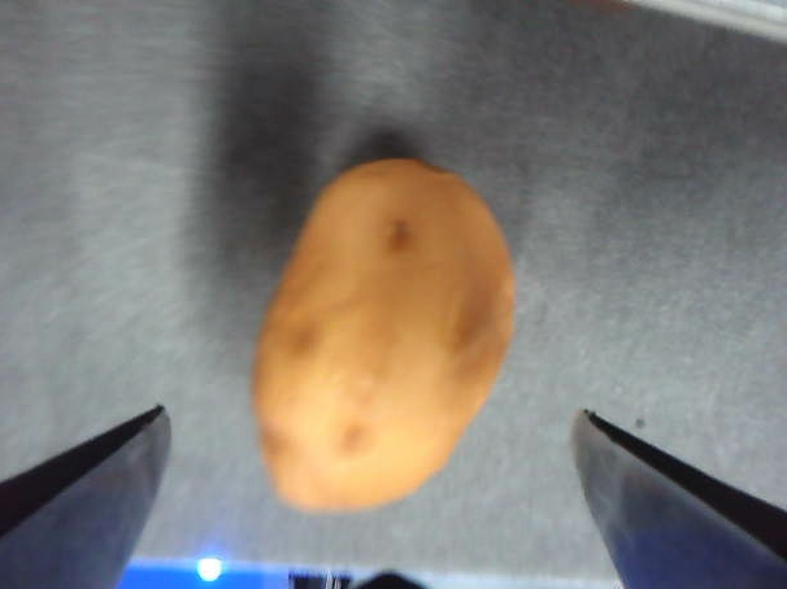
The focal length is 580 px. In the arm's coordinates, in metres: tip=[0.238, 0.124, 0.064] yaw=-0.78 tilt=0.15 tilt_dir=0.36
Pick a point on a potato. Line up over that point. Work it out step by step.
Potato: at (385, 340)
Going straight down, the gripper lands at: (380, 417)
Gap right in the image: about 0.000 m
Gap up in the image: about 0.018 m
Image right, in the arm's axes = (cos(yaw), sin(yaw)) = (cos(-0.78), sin(-0.78)) = (0.711, -0.703)
Image up, in the arm's axes = (-sin(yaw), cos(yaw)) = (0.703, 0.711)
Move = gap right * image right + gap up * image up = 0.000 * (0.711, -0.703) + 0.018 * (0.703, 0.711) = (0.013, 0.013) m
New position = tip + move = (0.238, 0.124) + (0.013, 0.013) = (0.251, 0.137) m
Distance to move = sqrt(0.013^2 + 0.013^2) = 0.018 m
Lined up already (within 0.02 m)? 0.018 < 0.02, so yes
